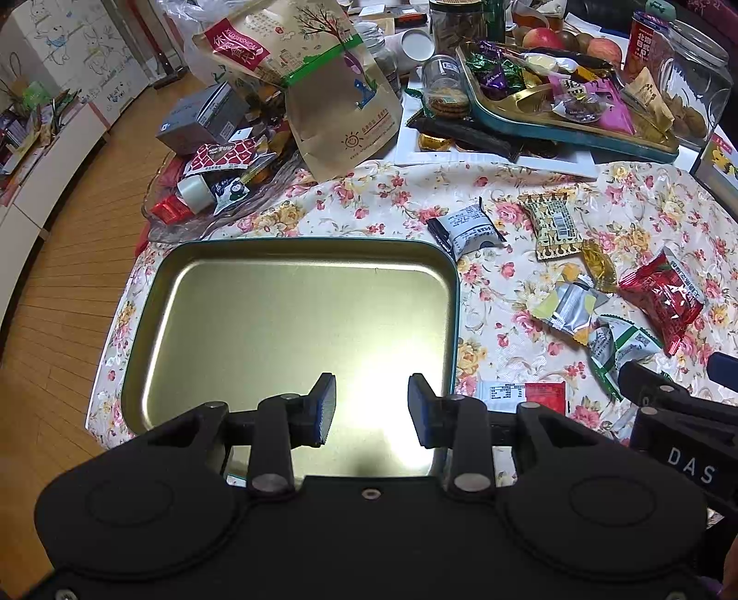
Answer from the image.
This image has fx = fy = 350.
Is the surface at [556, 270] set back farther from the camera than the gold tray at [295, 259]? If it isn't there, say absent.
No
